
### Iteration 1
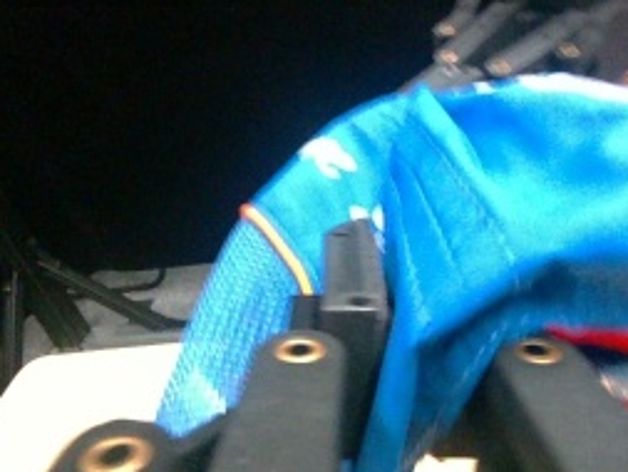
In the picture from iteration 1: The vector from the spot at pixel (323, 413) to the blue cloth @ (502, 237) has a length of 3.8cm.
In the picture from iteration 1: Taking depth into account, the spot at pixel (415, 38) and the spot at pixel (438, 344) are 112.1cm apart.

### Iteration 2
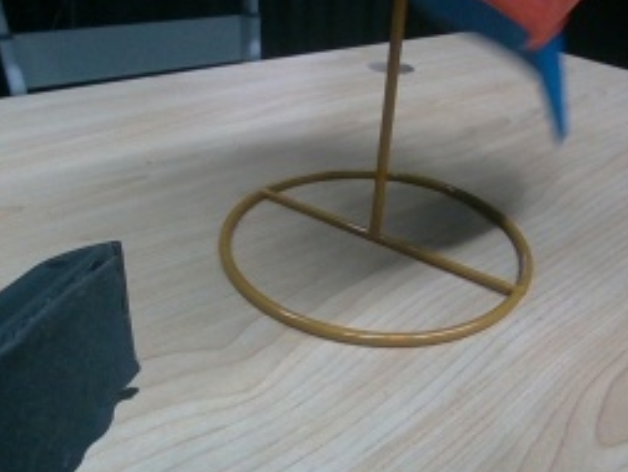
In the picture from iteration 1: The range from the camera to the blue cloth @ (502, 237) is 7.9cm.
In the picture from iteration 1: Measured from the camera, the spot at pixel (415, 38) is 109.9cm away.
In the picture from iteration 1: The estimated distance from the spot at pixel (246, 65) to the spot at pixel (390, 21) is 32.5cm.
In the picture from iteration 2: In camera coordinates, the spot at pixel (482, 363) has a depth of 20.7cm.
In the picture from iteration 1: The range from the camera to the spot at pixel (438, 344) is 7.7cm.
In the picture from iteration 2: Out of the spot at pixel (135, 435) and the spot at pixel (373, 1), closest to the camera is the spot at pixel (135, 435).
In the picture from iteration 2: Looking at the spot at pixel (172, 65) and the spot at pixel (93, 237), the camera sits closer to the spot at pixel (93, 237).
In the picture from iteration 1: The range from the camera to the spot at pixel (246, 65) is 119.2cm.
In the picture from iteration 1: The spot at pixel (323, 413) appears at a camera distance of 6.1cm.
